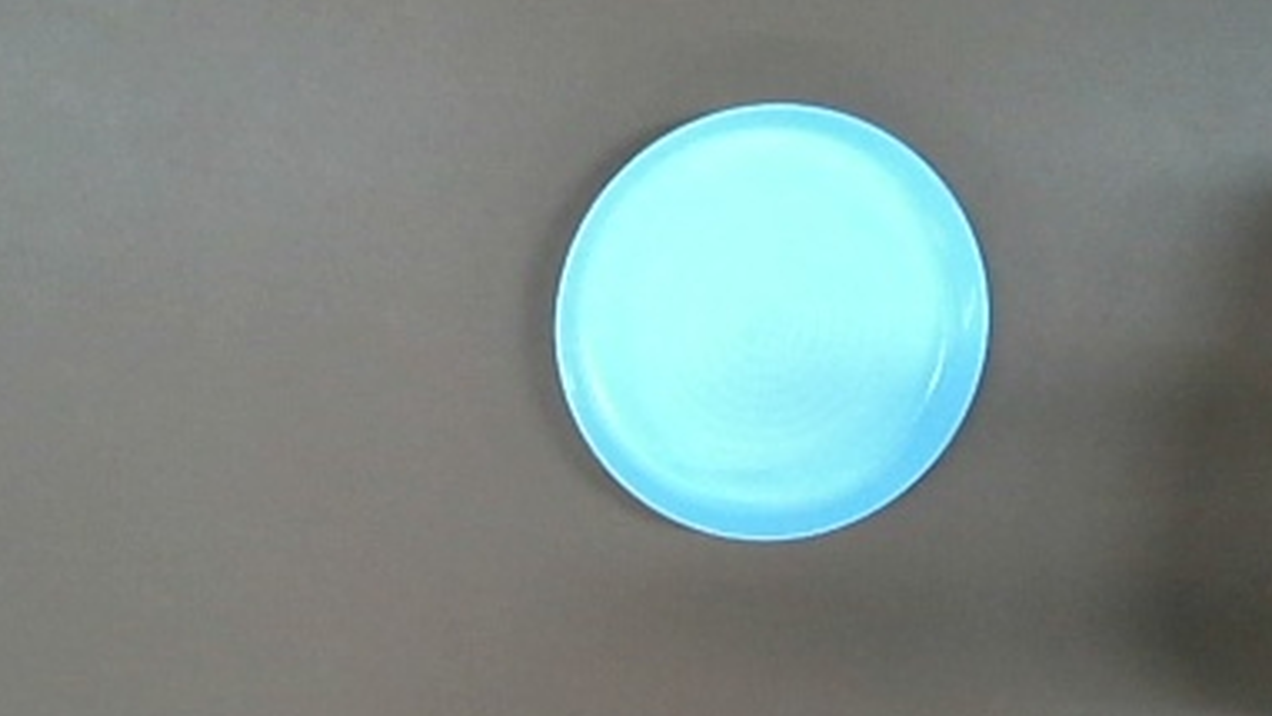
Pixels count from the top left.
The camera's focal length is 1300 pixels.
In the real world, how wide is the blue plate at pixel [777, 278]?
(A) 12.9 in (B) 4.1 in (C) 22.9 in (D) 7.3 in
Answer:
D
